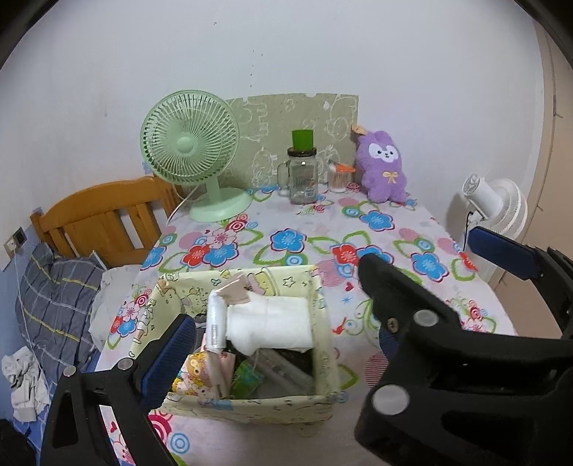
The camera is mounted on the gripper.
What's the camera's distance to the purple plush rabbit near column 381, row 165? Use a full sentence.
In camera coordinates, the purple plush rabbit near column 381, row 165 has a depth of 55.9 centimetres.
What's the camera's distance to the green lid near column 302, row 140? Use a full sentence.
In camera coordinates, the green lid near column 302, row 140 has a depth of 51.1 centimetres.
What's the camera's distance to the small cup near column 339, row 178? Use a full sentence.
In camera coordinates, the small cup near column 339, row 178 has a depth of 61.8 centimetres.
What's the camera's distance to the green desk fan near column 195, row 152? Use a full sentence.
In camera coordinates, the green desk fan near column 195, row 152 has a depth of 41.1 centimetres.
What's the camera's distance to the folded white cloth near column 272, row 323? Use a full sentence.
In camera coordinates, the folded white cloth near column 272, row 323 has a depth of 20.9 centimetres.
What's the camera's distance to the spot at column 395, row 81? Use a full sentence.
In camera coordinates, the spot at column 395, row 81 has a depth of 52.1 centimetres.
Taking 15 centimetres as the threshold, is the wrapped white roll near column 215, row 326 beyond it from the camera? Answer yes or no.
Yes.
